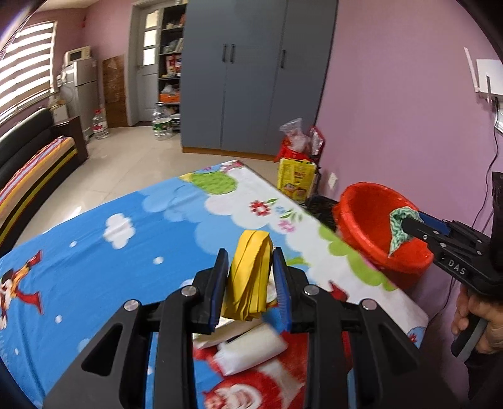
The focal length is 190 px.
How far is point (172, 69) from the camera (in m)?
1.749
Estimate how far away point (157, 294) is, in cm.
21.6
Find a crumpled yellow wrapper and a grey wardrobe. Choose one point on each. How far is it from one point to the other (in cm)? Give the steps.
Crumpled yellow wrapper: pixel (250, 277), depth ≈ 10.1 cm
Grey wardrobe: pixel (251, 79), depth ≈ 131.2 cm
Difference in the image plane ≈ 106.3 cm
Depth difference = 131.2 - 10.1 = 121.1 cm
Straight-line distance = sqrt(difference in the image plane^2 + depth difference^2) = sqrt(106.3^2 + 121.1^2) = 161.1 cm
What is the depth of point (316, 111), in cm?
145.8
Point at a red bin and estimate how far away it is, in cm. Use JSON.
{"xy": [365, 220], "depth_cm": 48.0}
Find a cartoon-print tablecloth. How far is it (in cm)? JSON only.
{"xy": [126, 252], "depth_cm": 25.5}
